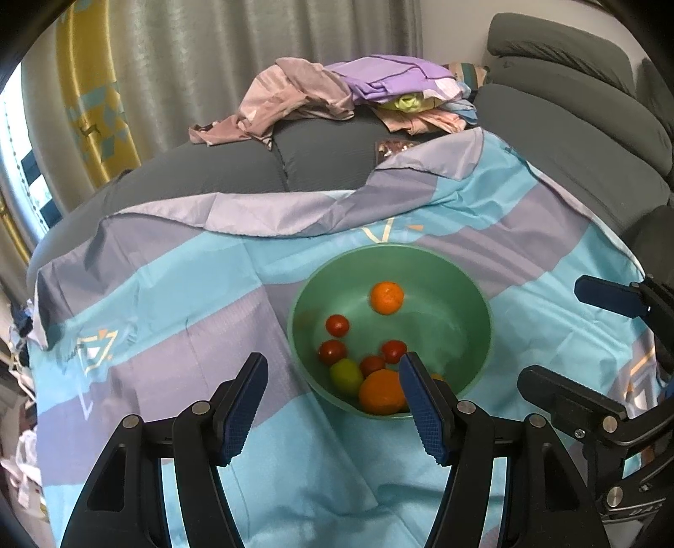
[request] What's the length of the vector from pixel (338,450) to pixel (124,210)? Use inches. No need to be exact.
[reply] 21 in or so.
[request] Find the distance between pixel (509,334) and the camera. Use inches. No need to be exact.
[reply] It's about 11 in away.
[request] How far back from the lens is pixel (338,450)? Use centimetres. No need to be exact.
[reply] 20 cm or so.
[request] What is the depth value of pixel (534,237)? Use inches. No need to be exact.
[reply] I'd estimate 17 in.
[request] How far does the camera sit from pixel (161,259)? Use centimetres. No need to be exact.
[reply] That's 44 cm.
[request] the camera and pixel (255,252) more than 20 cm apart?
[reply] yes
